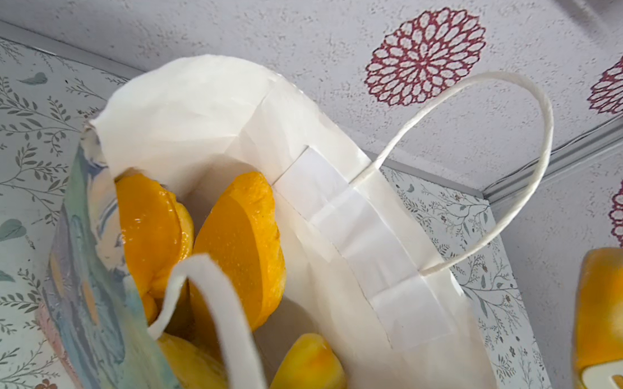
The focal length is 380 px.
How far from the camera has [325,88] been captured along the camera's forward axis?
2.012ft

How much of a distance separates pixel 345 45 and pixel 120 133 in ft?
1.439

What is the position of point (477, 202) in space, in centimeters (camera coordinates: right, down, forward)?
(37.1, 2.2, 88.4)

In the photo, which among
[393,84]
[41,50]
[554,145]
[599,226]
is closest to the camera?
[41,50]

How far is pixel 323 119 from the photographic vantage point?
20.7 cm

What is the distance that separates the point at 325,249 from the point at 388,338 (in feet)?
0.212

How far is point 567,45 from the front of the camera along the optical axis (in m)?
0.619

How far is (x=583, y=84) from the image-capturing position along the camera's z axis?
70.7cm

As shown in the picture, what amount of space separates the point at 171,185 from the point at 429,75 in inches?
19.97

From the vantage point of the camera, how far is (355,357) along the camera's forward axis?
0.249 meters

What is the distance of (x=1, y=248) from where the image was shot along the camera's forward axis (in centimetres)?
31.0

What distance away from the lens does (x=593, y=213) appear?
813 millimetres

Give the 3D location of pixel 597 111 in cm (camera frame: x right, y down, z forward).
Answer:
(55.3, -14.6, 79.2)

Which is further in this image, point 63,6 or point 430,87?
point 430,87

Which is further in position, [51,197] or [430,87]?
[430,87]

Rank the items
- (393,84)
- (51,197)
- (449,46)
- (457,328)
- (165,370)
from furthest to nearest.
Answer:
(393,84) > (449,46) > (51,197) > (457,328) > (165,370)

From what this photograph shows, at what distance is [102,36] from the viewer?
0.466 m

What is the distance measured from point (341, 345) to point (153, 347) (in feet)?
0.551

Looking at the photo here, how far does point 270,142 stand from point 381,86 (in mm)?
451

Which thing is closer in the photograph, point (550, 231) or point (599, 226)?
point (599, 226)

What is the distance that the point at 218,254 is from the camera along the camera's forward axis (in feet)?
0.770

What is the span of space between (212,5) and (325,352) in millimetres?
401

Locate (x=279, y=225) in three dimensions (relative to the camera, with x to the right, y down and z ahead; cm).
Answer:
(-2.3, 2.0, 24.9)
